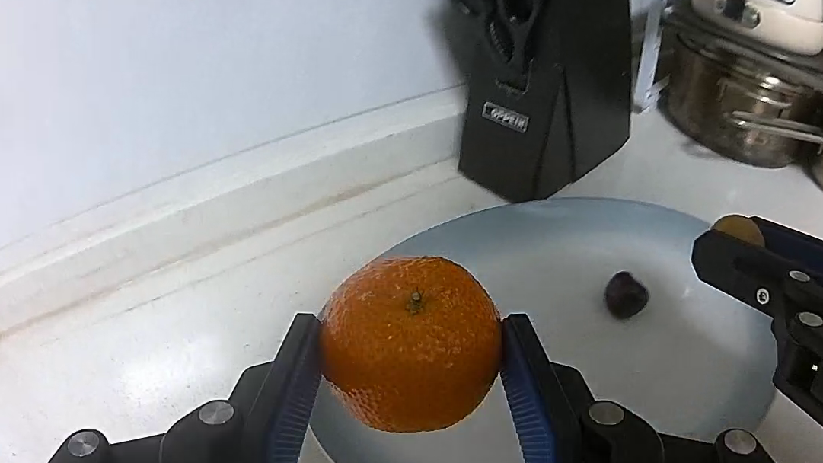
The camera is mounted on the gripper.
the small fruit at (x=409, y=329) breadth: 42 millimetres.
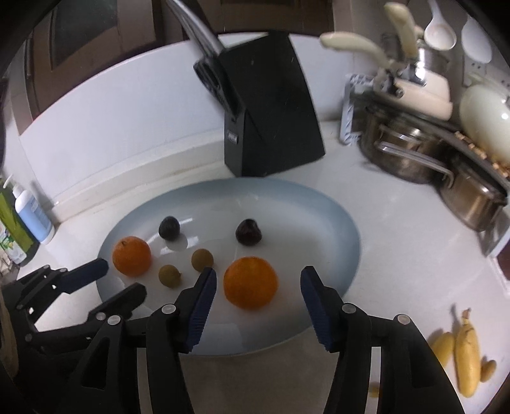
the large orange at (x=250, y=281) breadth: 44 millimetres.
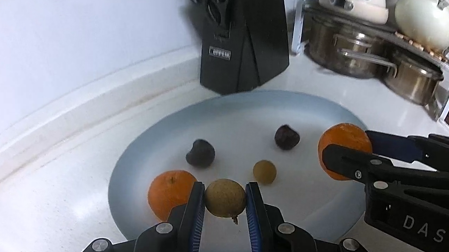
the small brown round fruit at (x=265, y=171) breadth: 24 millimetres.
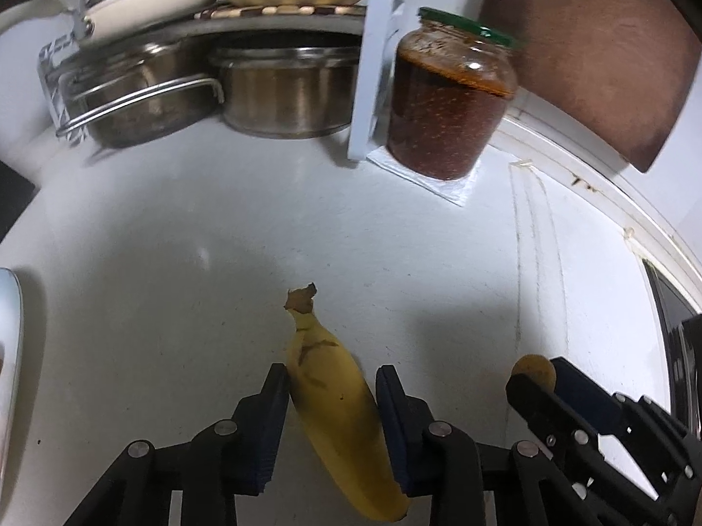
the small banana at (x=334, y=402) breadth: 29 millimetres.
